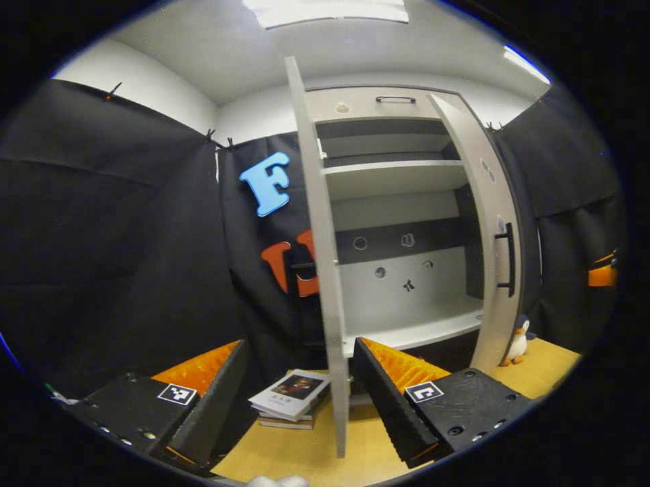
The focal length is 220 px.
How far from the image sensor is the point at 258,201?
1.033 metres

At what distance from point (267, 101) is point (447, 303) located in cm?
206.5

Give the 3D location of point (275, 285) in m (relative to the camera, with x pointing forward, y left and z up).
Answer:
(1.020, 0.241, -0.233)

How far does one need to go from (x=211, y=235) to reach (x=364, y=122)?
32.84 inches

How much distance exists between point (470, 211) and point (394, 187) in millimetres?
281

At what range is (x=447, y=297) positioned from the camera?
2.142 ft

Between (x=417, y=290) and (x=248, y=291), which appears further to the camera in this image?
(x=248, y=291)

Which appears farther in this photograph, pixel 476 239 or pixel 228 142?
pixel 228 142

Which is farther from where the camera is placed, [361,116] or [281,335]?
[281,335]

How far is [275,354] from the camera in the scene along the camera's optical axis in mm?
993

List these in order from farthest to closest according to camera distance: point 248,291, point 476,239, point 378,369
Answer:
point 248,291 → point 476,239 → point 378,369

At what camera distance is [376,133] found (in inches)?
20.97

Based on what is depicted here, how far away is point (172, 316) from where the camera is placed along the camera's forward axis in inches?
24.13

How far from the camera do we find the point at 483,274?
544 mm

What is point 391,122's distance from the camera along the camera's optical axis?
47.3 centimetres

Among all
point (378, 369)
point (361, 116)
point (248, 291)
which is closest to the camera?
point (378, 369)

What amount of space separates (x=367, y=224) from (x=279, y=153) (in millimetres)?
687

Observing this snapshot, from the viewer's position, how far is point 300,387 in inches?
22.56

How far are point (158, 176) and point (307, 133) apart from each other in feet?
2.560

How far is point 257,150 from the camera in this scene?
1042mm

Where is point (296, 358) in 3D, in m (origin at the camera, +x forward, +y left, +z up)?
(1.000, 0.133, -0.702)

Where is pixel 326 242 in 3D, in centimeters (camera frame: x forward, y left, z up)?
(18.4, -0.2, 0.1)

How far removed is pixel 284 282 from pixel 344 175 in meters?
0.711
